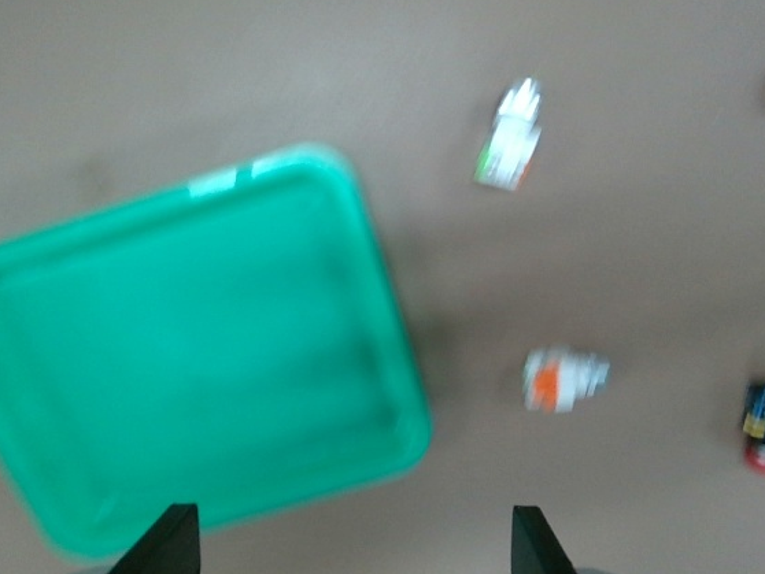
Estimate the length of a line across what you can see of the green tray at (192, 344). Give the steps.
Real size ≈ 27.0 cm
Edges: (130, 202), (233, 520)
Size in the image = sqrt((233 - 130)^2 + (520 - 202)^2) = 334 px
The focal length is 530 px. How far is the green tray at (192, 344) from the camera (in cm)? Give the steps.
Depth = focal length * real size / size in the image = 530 * 27.0 / 334 = 42.8 cm
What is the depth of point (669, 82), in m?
0.390
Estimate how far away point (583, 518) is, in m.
0.500
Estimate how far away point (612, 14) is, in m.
0.374
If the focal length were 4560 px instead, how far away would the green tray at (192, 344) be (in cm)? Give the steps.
Depth = focal length * real size / size in the image = 4560 * 27.0 / 334 = 368.6 cm
